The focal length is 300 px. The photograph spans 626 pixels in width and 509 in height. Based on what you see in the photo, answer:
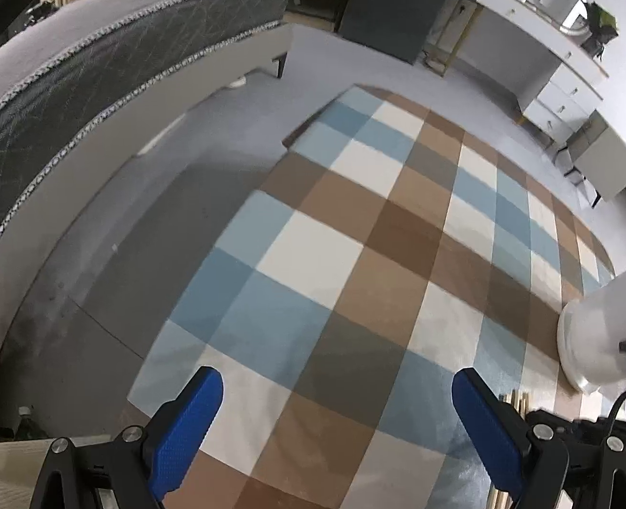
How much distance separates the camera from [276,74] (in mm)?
1011

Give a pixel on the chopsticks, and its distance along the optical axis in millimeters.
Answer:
[521, 397], 189 millimeters

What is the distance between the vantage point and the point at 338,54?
123.9 cm

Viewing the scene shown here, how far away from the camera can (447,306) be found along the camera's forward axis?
0.23 metres

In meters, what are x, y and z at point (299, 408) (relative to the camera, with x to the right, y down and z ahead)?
(-0.010, 0.096, 0.168)

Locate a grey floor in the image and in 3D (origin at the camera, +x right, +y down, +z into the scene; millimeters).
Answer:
(120,253), at (-423, -15, 553)

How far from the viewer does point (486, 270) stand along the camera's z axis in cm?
25.4

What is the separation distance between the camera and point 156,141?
0.72m

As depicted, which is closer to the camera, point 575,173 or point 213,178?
point 213,178

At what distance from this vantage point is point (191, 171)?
2.269 ft

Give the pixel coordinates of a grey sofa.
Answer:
(73, 86)

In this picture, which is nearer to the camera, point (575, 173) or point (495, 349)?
point (495, 349)

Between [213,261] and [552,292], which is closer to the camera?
[213,261]

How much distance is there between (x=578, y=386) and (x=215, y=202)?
734 mm

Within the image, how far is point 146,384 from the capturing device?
156 mm

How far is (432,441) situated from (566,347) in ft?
0.61

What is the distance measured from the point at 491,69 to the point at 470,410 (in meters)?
2.31

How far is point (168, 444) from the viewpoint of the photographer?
2.51 inches

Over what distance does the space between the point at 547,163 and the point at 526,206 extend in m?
1.45

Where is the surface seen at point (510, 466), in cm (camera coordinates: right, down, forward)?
(5.5, 5.7, 5.2)
